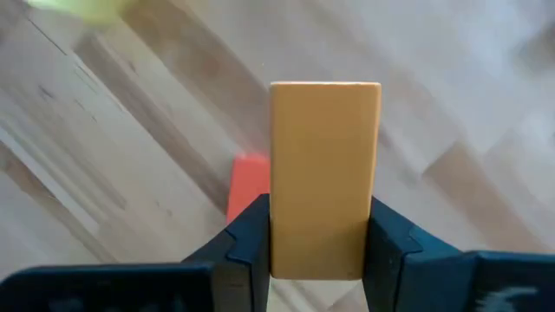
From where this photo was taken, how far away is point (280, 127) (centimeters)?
7.6
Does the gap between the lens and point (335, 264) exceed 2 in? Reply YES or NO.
YES
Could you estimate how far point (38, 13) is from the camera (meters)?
0.210
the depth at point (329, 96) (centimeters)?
7.4
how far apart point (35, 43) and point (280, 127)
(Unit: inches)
9.6
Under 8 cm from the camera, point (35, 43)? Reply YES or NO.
NO
